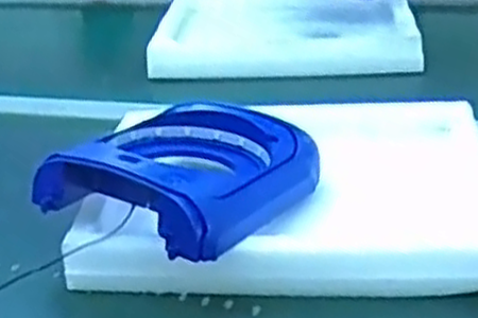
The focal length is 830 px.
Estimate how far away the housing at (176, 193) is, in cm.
69.3
